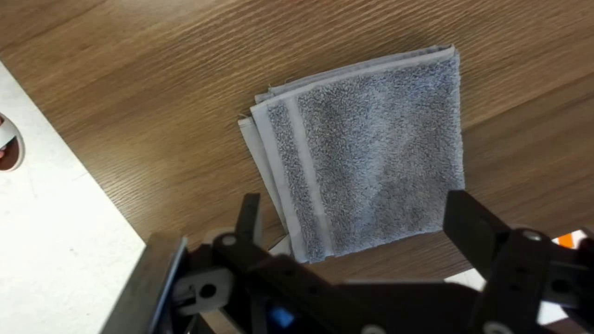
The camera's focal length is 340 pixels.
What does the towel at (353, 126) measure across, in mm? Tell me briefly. To fit around the towel at (353, 126), the fingers should spread 166 mm.
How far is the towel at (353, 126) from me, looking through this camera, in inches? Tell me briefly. From where the picture was taken, the towel at (353, 126) is about 10.7 in away.
